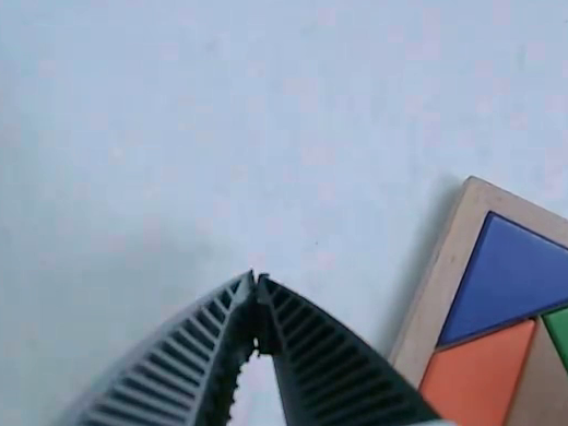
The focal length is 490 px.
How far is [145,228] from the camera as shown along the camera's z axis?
0.539 ft

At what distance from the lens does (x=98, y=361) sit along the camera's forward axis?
0.500ft

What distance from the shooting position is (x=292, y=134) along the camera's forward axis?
17.5 cm

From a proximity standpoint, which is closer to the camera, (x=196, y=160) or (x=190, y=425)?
(x=190, y=425)

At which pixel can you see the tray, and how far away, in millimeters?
(430, 287), 154 millimeters

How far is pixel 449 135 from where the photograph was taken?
0.178 metres

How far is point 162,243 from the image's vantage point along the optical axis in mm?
163

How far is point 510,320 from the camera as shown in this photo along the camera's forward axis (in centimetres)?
15.1

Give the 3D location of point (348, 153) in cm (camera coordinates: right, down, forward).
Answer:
(2.3, -2.1, 17.4)

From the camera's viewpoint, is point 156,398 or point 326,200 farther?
point 326,200

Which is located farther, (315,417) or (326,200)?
(326,200)

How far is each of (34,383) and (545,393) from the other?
0.498ft

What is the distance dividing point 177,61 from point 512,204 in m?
0.126

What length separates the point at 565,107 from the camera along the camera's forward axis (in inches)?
7.17

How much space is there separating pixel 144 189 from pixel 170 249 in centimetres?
2.3

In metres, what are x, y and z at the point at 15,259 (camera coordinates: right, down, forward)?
(-0.086, 0.015, 0.160)

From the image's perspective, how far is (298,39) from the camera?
0.602ft

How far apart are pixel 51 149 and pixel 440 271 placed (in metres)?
0.135
